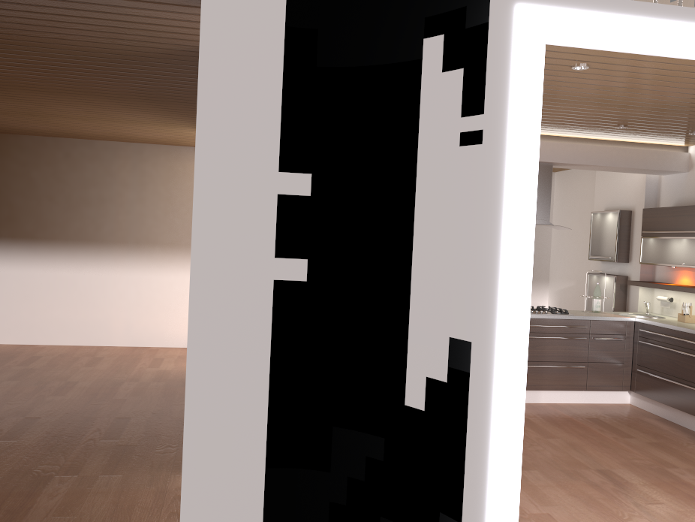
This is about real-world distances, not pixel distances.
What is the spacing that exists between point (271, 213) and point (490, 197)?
38.0 inches

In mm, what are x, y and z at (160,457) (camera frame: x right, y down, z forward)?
(-1281, 1351, 4577)

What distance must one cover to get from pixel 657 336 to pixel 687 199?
1.55m

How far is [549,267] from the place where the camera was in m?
9.84

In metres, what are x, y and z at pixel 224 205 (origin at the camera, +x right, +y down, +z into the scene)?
(-0.51, -0.23, 2.74)

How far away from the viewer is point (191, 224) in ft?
29.4

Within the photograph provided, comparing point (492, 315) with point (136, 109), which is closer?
point (492, 315)

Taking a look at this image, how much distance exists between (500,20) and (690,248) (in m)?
4.44

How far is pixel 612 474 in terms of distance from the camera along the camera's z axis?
468 centimetres

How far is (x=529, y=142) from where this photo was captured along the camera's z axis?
9.80 feet

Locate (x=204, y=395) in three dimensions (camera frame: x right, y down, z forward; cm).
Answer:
(-59, 56, 276)

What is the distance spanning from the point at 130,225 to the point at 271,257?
21.5 ft

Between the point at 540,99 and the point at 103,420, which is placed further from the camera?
the point at 103,420

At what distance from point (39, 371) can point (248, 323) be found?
527 cm

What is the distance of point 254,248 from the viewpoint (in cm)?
277

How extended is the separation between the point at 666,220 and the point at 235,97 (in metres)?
5.47

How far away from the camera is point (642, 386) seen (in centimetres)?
663

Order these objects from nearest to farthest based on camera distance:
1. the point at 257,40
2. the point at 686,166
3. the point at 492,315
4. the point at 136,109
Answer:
the point at 257,40
the point at 492,315
the point at 136,109
the point at 686,166

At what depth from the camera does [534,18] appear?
2940 millimetres

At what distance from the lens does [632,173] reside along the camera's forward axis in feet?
25.1

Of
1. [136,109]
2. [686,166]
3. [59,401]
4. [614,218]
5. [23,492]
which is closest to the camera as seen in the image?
[23,492]

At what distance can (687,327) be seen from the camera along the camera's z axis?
6.07 meters

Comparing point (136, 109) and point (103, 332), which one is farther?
point (103, 332)
